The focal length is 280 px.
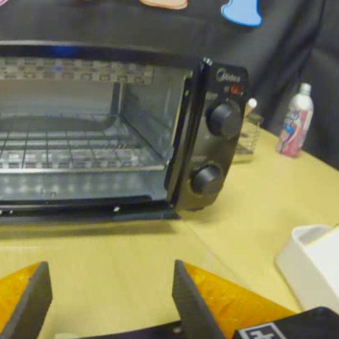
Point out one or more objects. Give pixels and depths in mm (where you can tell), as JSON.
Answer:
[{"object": "small bottle", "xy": [296, 121], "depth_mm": 603}, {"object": "white holder", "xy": [314, 266], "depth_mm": 210}, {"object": "toaster oven", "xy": [61, 131]}]

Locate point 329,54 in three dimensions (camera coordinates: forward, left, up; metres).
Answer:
(0.874, -0.663, 0.500)

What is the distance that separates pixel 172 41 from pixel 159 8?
0.374 feet

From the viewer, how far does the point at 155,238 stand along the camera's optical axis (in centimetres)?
29.3

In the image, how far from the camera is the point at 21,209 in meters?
0.220

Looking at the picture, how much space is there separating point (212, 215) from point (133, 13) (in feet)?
1.928

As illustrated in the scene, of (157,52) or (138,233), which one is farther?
(138,233)

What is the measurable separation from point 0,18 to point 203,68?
57.8cm

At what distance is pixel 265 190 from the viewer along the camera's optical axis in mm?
448

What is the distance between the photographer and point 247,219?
35.9 centimetres

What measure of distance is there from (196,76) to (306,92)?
46.2 centimetres

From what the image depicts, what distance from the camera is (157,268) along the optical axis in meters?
0.250

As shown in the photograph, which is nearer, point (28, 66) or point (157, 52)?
point (28, 66)

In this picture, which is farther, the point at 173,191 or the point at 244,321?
the point at 173,191

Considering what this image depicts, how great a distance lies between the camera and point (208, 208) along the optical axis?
368 mm

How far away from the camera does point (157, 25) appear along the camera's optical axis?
635 millimetres

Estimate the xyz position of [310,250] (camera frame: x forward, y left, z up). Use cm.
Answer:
(22.9, -13.6, -8.6)

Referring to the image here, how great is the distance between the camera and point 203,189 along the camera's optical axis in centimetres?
29.3
